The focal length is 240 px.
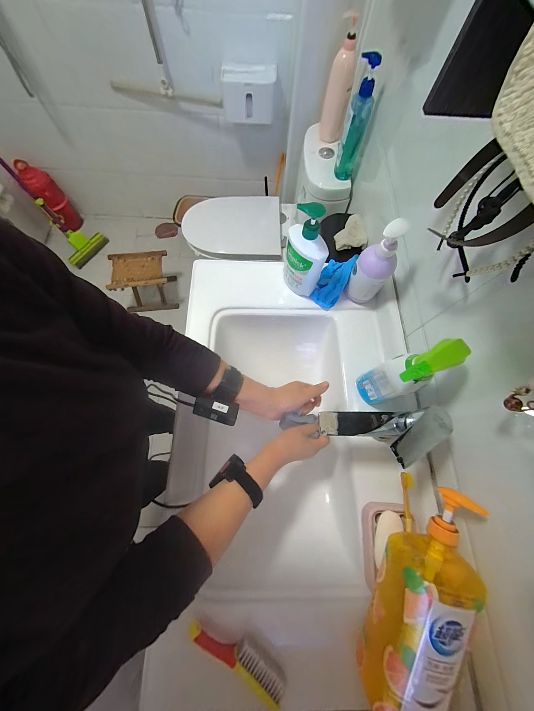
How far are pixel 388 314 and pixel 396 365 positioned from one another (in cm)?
21.0

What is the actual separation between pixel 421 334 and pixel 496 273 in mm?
173

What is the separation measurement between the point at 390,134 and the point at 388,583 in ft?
3.612

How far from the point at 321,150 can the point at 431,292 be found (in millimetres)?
748

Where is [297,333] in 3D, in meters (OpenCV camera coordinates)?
(0.077, -0.056, 0.623)

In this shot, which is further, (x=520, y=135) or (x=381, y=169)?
(x=381, y=169)

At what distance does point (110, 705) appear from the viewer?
1.190ft

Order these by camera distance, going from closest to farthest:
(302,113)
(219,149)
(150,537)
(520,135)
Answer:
(520,135) < (150,537) < (302,113) < (219,149)

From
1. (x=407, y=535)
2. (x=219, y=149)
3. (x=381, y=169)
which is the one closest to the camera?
(x=407, y=535)

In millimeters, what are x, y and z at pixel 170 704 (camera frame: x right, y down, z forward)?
(-144, 520, 364)

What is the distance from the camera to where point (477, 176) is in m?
0.319

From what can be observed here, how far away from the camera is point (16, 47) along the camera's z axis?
908mm

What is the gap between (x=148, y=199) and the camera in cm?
154.9

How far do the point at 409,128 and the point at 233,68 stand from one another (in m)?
0.713

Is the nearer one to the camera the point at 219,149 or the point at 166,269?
the point at 219,149

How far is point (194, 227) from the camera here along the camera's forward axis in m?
1.285

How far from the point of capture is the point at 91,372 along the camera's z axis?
0.228m

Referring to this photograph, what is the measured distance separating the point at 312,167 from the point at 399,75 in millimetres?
321

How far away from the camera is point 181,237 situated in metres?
1.634

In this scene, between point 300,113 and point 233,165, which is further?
point 233,165

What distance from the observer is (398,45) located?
0.610 m

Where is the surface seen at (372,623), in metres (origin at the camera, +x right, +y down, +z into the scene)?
(0.148, 0.378, 0.344)

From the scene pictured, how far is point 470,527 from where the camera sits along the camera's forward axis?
36.2 centimetres
